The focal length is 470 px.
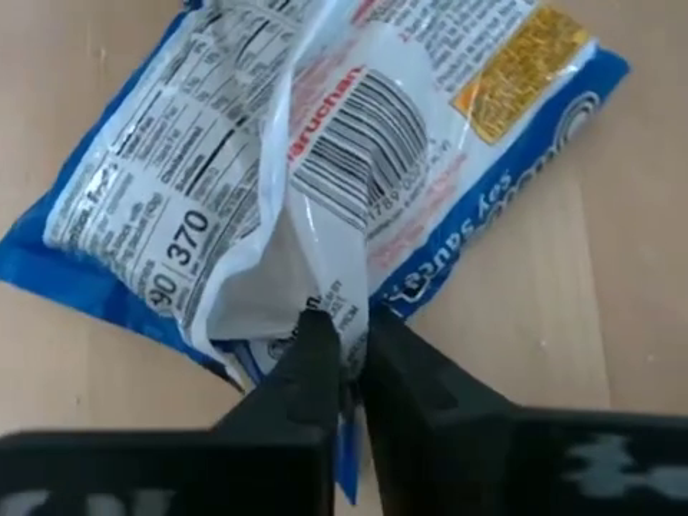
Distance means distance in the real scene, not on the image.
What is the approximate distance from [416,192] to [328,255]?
25 millimetres

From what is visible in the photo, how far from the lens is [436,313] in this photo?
114 millimetres

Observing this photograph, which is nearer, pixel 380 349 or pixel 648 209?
pixel 380 349

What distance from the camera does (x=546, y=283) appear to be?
0.114 m

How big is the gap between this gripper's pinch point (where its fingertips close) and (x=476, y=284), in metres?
0.034

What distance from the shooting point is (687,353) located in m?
0.110

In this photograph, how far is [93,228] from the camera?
106 millimetres

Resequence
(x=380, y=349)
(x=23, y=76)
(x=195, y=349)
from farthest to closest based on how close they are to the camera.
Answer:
(x=23, y=76) > (x=195, y=349) > (x=380, y=349)

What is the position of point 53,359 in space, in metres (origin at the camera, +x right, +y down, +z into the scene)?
(-0.078, 0.027, 0.117)

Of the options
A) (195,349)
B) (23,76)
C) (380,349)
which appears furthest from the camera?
(23,76)

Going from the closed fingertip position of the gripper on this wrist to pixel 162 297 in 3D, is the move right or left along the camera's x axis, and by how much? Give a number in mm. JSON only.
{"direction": "left", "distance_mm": 43}

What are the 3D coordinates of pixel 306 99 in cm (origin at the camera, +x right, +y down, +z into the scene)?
(-0.9, -3.7, 10.7)

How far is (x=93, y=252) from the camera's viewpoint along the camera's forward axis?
10.7cm

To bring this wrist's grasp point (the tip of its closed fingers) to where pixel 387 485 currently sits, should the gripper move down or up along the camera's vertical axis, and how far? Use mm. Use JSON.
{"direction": "down", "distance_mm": 20}

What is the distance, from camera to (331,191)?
10.4 centimetres

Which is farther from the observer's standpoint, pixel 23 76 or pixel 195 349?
pixel 23 76

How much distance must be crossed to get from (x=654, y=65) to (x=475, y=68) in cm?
4.7

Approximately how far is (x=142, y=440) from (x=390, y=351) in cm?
5.3

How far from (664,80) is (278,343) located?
11.3 centimetres

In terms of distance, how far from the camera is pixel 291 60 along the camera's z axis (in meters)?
0.110

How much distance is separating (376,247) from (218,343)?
0.043m

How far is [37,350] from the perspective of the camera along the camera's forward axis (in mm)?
118

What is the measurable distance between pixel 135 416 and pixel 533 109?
12.2cm

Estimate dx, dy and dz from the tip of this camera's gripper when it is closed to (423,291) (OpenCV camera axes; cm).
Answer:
(1.8, -1.1, 0.2)

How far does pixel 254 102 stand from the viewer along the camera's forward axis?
11.0 cm

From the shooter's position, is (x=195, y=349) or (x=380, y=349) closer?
(x=380, y=349)

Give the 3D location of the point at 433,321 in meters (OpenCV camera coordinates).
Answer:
(0.021, 0.015, 0.114)
